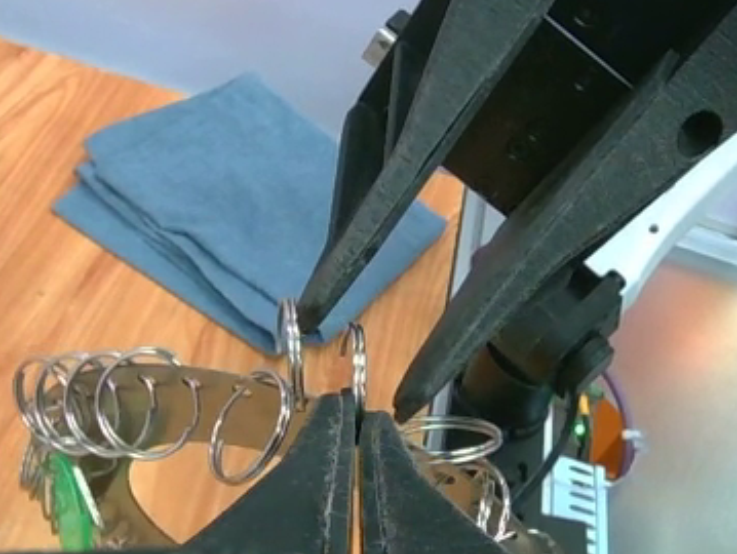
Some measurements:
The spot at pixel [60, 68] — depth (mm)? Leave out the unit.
725
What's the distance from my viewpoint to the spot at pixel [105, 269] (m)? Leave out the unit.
0.578
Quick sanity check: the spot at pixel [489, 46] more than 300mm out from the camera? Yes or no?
no
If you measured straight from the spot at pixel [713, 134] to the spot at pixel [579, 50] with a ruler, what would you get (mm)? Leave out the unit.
38
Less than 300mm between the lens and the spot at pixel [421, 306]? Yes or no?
no
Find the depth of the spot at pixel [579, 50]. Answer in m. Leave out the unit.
0.181
